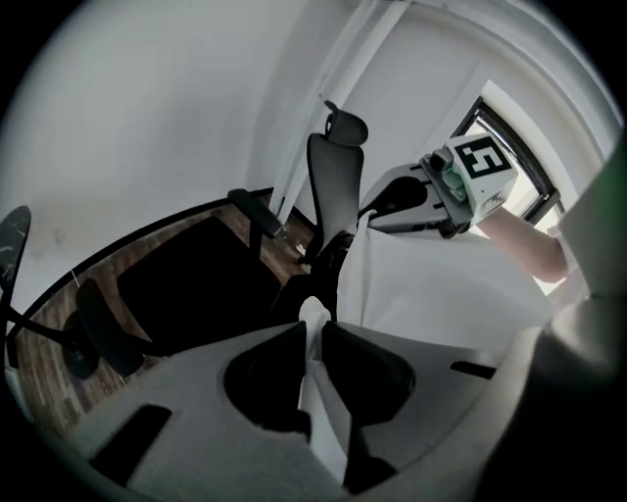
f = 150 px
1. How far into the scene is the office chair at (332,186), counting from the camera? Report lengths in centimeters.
62.4 cm
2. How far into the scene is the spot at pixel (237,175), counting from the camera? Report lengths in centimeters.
116.4 cm
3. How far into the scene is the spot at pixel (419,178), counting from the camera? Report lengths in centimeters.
15.3 cm
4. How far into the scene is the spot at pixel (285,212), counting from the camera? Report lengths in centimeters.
139.5 cm
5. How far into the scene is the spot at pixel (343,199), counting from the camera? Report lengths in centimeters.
73.9 cm
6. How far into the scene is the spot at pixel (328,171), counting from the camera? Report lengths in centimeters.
56.8 cm
